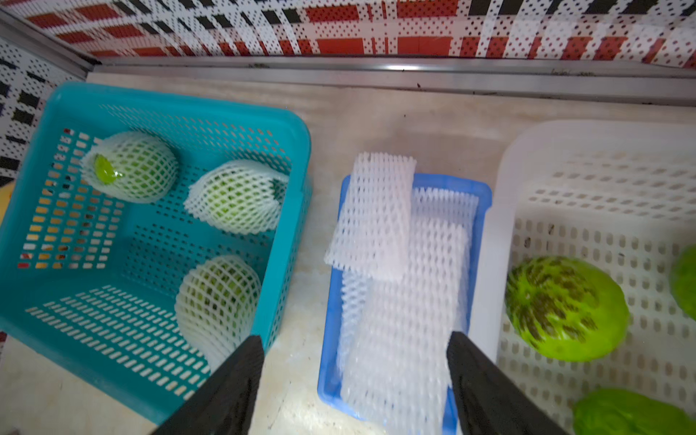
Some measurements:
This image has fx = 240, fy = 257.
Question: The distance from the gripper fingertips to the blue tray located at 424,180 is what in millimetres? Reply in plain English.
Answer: Around 163 mm to the blue tray located at 424,180.

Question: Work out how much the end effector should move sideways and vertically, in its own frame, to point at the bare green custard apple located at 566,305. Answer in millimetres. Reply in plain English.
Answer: In gripper coordinates, pointing the fingers straight at the bare green custard apple located at 566,305 calls for a shift of 151 mm right and 42 mm down.

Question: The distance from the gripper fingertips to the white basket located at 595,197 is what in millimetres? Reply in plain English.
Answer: Around 252 mm to the white basket located at 595,197.

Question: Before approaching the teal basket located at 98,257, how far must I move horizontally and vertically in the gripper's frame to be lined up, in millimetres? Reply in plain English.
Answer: In the gripper's frame, pointing the fingers straight at the teal basket located at 98,257 calls for a shift of 363 mm left and 119 mm down.

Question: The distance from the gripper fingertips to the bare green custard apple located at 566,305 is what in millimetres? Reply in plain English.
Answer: Around 169 mm to the bare green custard apple located at 566,305.

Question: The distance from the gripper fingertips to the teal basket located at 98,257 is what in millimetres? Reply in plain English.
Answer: Around 440 mm to the teal basket located at 98,257.

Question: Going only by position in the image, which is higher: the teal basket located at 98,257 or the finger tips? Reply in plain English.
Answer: In the image, the teal basket located at 98,257 appears higher than the finger tips.

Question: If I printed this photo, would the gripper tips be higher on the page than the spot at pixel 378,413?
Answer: Yes.

